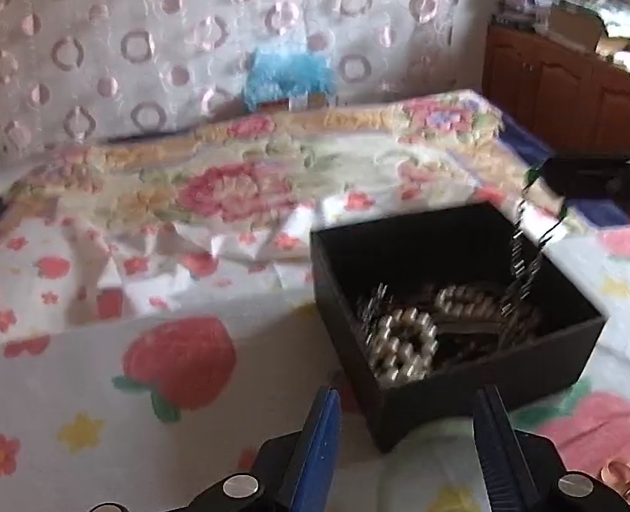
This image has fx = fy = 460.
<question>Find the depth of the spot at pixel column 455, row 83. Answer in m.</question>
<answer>2.111</answer>
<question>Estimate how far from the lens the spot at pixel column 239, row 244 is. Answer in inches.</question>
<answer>33.5</answer>
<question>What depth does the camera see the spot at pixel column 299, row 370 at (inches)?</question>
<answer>10.5</answer>
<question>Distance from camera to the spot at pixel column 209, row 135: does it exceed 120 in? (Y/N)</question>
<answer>N</answer>
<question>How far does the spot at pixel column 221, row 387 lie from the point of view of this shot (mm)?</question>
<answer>260</answer>
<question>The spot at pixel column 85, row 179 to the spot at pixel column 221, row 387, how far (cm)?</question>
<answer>107.1</answer>
